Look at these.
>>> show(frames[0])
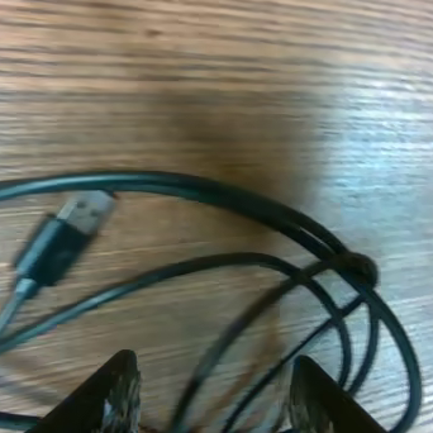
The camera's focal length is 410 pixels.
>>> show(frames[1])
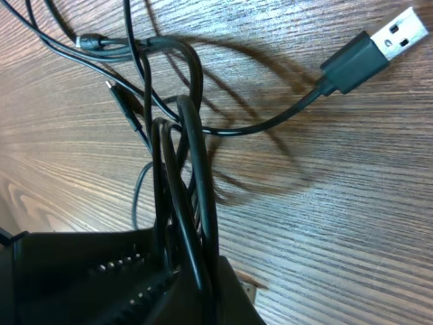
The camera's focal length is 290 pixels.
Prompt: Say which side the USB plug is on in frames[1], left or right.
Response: right

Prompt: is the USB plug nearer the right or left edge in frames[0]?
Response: left

